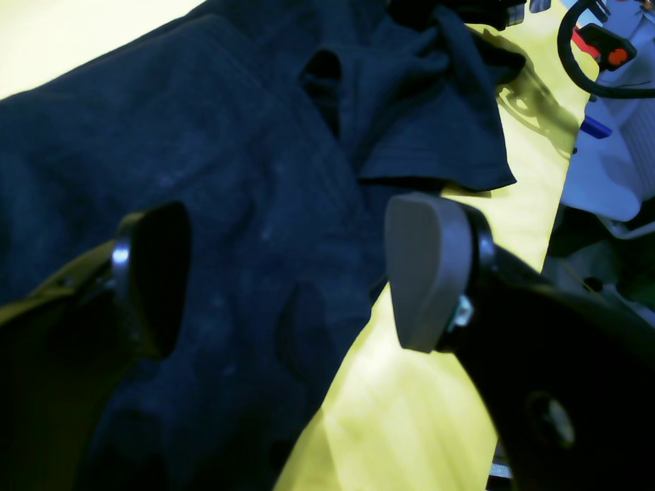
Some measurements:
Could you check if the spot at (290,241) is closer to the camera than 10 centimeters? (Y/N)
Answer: N.
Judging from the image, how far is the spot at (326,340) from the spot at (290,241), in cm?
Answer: Around 5.8 centimeters.
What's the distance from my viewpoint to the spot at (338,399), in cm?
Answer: That's 19.3 centimeters.
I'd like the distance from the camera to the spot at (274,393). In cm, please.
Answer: Close to 17.6 centimeters.
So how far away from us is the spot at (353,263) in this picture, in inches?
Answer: It's roughly 8.6 inches from the lens.
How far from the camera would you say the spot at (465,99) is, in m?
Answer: Somewhere near 0.320 meters.
